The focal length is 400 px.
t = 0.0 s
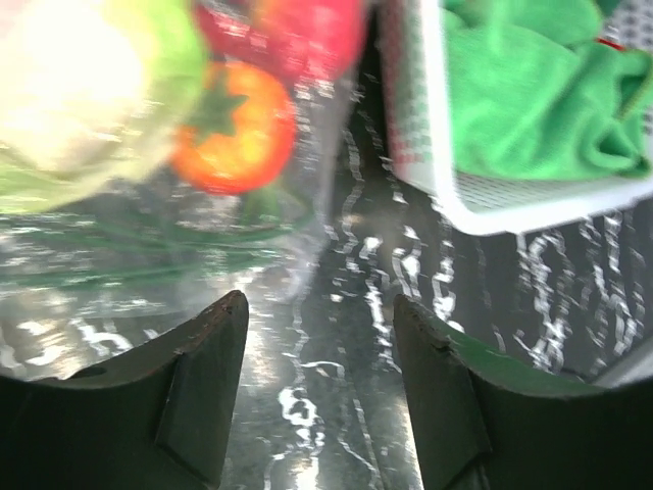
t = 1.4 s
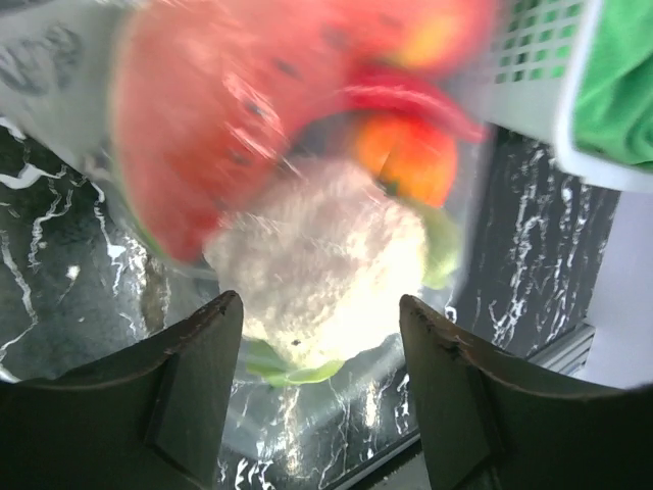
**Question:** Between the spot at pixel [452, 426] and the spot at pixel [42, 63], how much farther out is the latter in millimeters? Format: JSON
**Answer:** {"result_mm": 73}

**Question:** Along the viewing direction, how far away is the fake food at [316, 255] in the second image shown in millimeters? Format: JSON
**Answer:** {"result_mm": 167}

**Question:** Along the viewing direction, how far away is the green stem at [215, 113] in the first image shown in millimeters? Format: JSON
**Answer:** {"result_mm": 201}

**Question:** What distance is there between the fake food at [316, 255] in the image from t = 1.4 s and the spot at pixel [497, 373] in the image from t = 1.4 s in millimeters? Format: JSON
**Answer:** {"result_mm": 100}

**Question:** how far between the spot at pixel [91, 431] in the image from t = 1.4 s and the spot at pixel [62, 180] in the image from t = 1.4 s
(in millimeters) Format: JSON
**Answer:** {"result_mm": 162}

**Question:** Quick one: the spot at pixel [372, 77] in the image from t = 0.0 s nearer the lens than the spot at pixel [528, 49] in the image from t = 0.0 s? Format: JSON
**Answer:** {"result": false}

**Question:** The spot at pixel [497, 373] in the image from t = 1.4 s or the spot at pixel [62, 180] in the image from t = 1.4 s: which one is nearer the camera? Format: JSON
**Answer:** {"result": "spot at pixel [497, 373] in the image from t = 1.4 s"}

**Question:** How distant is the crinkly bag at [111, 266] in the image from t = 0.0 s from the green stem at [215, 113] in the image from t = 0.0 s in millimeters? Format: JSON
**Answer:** {"result_mm": 129}

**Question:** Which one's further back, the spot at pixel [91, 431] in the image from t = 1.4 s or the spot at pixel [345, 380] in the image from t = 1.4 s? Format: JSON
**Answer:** {"result": "spot at pixel [345, 380] in the image from t = 1.4 s"}

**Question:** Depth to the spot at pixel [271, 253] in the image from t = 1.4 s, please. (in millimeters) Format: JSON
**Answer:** {"result_mm": 170}

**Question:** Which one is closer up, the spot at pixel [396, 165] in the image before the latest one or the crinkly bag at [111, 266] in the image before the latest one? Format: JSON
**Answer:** {"result": "crinkly bag at [111, 266] in the image before the latest one"}

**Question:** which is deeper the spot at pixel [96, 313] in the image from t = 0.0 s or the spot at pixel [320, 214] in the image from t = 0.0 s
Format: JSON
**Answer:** {"result": "spot at pixel [320, 214] in the image from t = 0.0 s"}

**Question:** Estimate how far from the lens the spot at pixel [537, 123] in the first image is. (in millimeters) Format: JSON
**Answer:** {"result_mm": 294}

